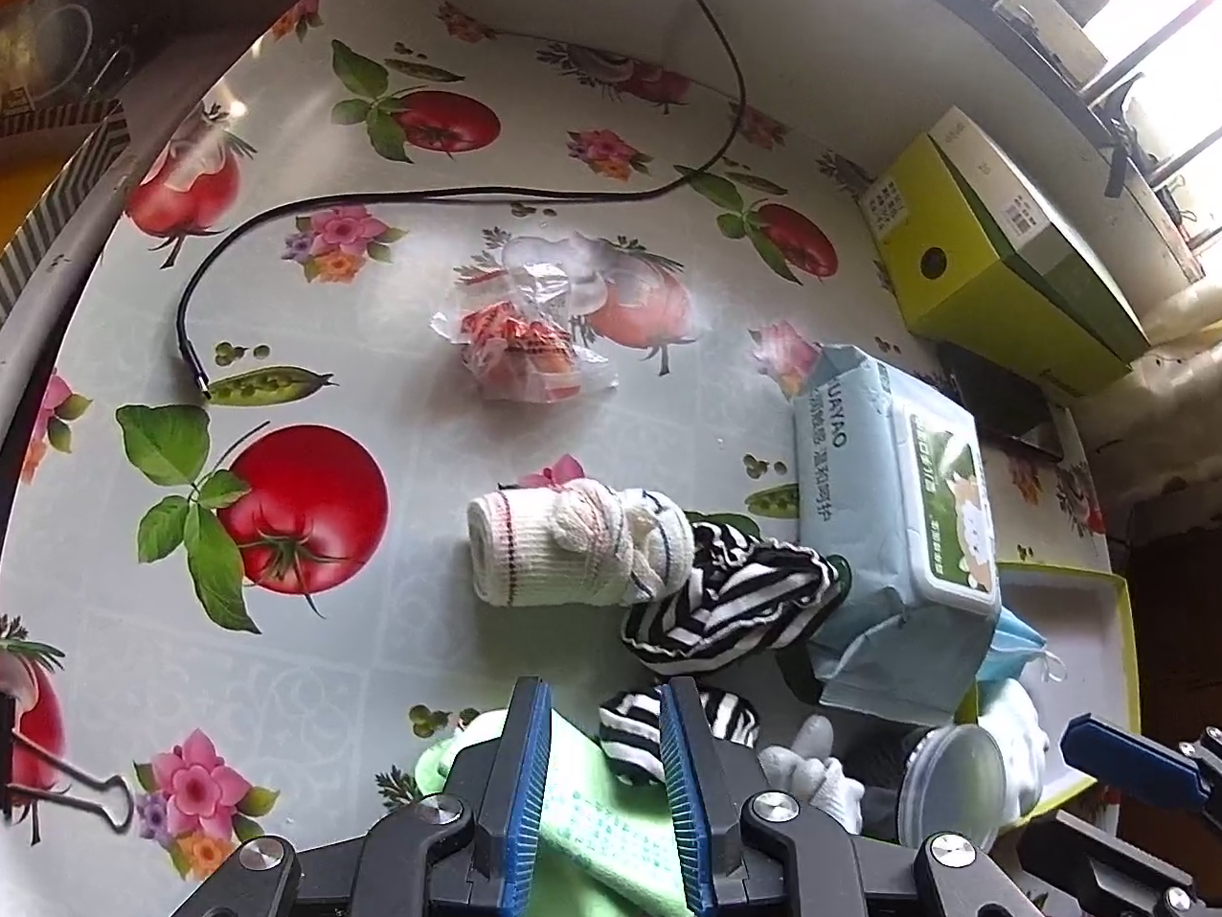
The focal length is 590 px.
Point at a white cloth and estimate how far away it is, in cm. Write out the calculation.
Pixel: (579, 540)
Edges: (470, 543), (693, 540)
Span in the image = √((693 - 470)² + (543 - 540)²) = 223 px
Physical span ≈ 7.9 cm
Distance from the camera = focal length · physical span / span in the image = 590 · 7.9 / 223 = 20.9 cm
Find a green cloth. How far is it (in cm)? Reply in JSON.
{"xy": [605, 865], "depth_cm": 15.0}
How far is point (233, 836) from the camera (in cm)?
16.4
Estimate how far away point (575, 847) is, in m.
0.151
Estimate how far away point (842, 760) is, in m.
0.251
